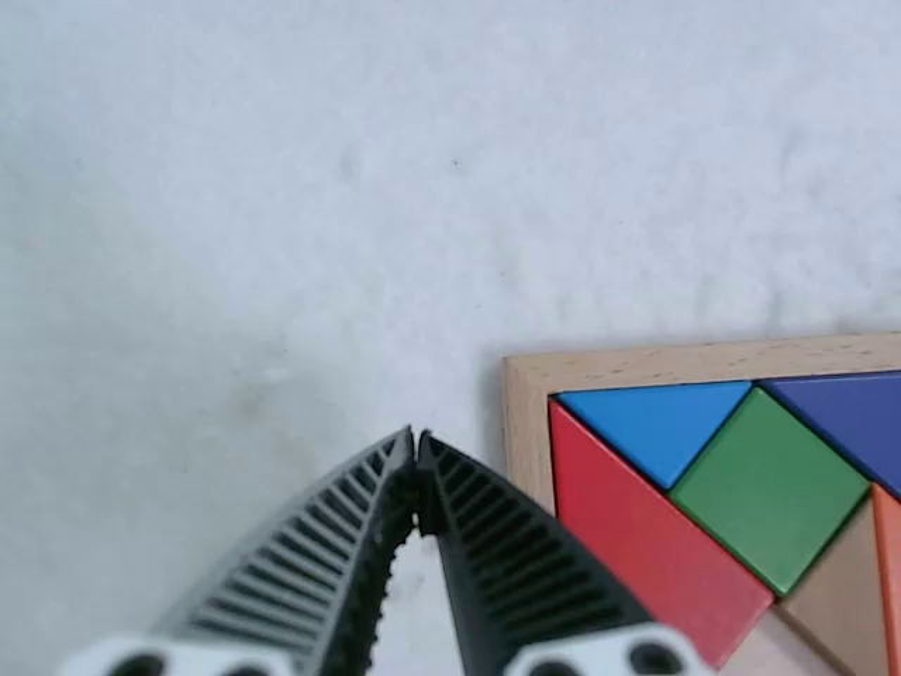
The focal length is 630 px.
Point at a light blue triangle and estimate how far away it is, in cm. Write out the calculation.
Location: (662, 426)
Edge pixels: (654, 387), (660, 486)
Size in the image = sqrt((660 - 654)^2 + (486 - 387)^2) = 99 px
True size: about 2.3 cm
Distance from the camera = focal length * true size / size in the image = 630 * 2.3 / 99 = 14.6 cm
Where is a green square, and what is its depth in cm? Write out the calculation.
Location: (767, 489)
Edge pixels: (711, 441), (827, 540)
Size in the image = sqrt((827 - 711)^2 + (540 - 441)^2) = 153 px
True size: about 3.4 cm
Distance from the camera = focal length * true size / size in the image = 630 * 3.4 / 153 = 14.0 cm
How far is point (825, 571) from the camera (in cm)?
14.5
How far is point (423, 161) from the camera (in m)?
0.167
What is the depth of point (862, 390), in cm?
15.1
